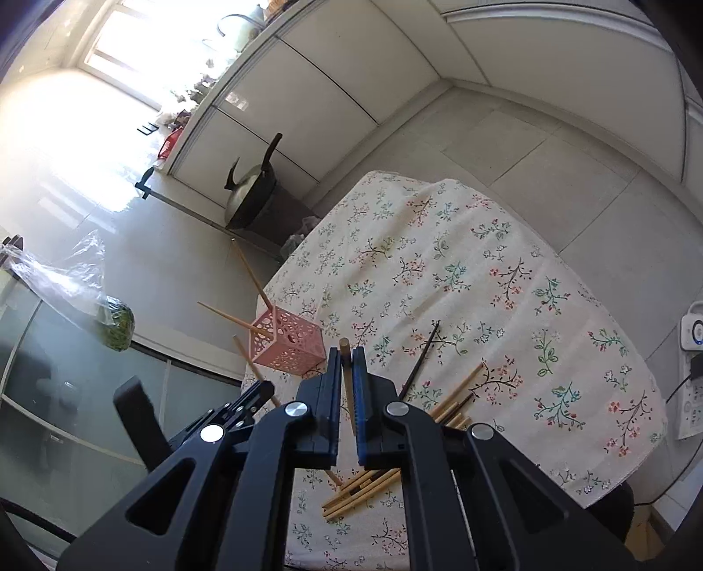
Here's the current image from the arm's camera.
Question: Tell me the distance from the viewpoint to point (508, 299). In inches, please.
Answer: 10.1 inches.

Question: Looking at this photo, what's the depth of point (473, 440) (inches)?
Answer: 2.4 inches.

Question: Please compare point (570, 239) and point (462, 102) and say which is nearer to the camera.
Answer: Point (570, 239).

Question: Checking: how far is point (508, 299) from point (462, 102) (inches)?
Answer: 42.7 inches.

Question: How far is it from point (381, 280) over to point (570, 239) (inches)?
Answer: 17.4 inches.

